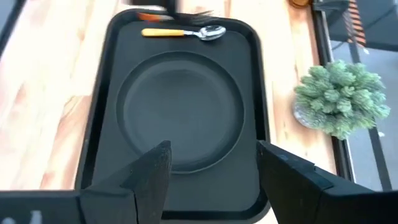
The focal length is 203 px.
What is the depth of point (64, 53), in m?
0.439
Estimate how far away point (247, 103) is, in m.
0.450
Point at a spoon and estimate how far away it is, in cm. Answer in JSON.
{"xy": [186, 32], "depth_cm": 48.6}
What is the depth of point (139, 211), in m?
0.061
